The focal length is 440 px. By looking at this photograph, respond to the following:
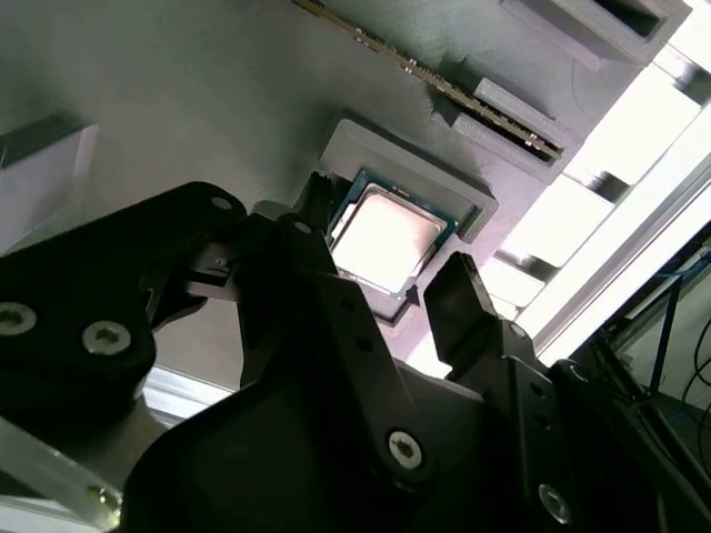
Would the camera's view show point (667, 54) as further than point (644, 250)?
No

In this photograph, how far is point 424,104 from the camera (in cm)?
13.8

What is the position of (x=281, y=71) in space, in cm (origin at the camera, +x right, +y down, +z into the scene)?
(-2.2, -5.8, 13.2)

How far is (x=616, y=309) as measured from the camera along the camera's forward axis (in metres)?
0.19

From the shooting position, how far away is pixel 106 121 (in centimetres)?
14.0

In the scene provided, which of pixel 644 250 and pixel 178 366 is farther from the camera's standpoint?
pixel 178 366

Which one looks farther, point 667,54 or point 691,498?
point 667,54

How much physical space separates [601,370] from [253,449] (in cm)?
127.1

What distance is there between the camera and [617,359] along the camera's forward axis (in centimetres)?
107.3

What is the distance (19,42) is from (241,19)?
0.07m

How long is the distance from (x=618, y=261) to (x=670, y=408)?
1478 mm

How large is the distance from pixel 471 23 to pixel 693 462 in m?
1.06

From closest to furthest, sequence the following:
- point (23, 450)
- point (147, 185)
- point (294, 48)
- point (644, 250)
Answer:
point (23, 450) < point (294, 48) < point (147, 185) < point (644, 250)

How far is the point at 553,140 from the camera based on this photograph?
12.0 centimetres

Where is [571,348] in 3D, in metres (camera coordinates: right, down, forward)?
(0.099, 0.039, 0.200)

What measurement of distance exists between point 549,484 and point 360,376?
3.5 cm

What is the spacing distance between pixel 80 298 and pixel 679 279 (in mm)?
1185

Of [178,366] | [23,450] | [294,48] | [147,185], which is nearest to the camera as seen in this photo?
[23,450]

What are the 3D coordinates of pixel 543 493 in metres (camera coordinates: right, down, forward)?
(0.030, 0.037, 0.069)

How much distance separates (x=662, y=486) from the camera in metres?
0.08

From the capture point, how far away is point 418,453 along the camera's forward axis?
0.07 m

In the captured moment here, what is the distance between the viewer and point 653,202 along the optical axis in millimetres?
164

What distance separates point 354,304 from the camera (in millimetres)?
91
